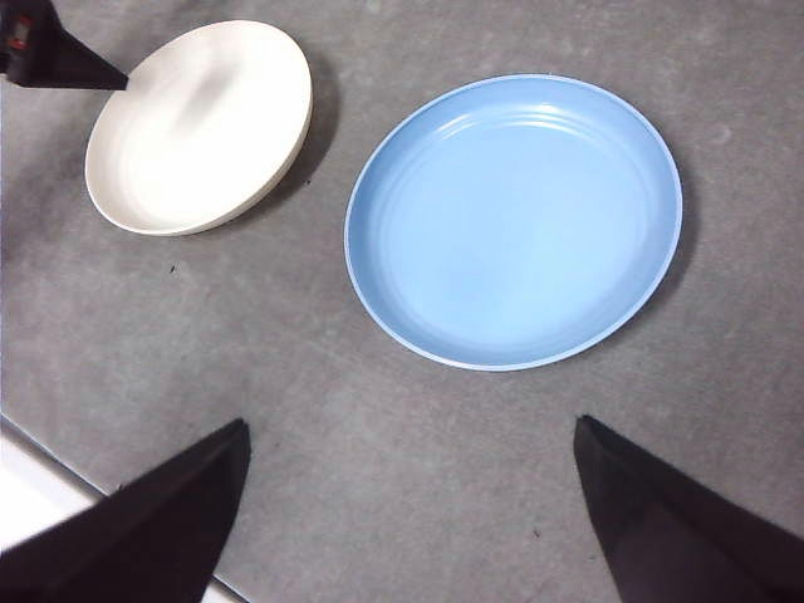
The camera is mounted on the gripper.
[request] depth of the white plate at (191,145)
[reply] 461 mm, roughly.
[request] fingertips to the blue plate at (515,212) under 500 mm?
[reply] yes
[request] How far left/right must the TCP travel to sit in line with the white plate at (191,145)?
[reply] Roughly 179 mm to the left for the white plate at (191,145).
